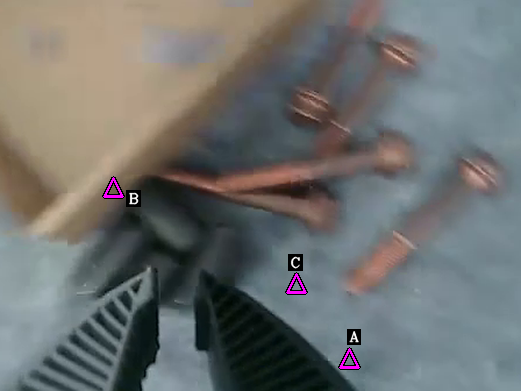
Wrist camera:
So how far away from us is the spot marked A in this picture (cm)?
Approx. 20.7 centimetres.
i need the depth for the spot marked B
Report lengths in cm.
Approx. 20.8 centimetres.
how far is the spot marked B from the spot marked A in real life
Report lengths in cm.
Approx. 11.6 centimetres.
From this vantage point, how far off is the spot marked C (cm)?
Approx. 21.6 centimetres.
